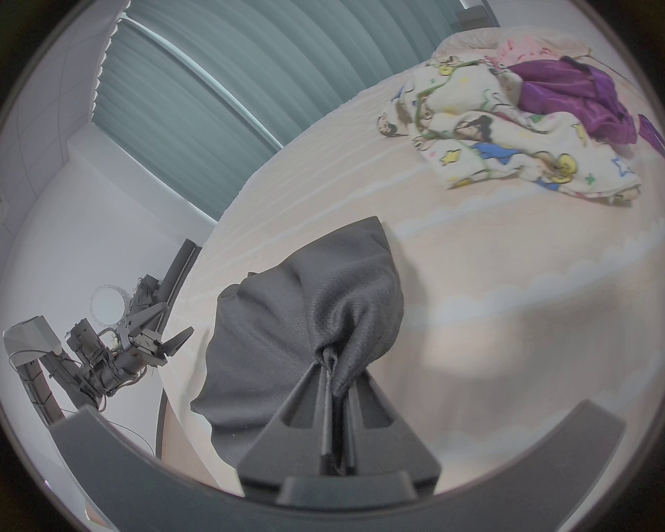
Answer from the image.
How far does the camera sit from the surface at (354, 148)? Answer: About 307 millimetres.
Does the surface at (193, 206) sit beyond the 1000 millimetres mark from the camera? Answer: Yes.
Check the photo: how much farther is the surface at (206, 317) than the surface at (469, 393)? Answer: About 276 millimetres.
Tell me how much more distant the surface at (322, 164) is than the surface at (452, 310). Answer: About 270 millimetres.
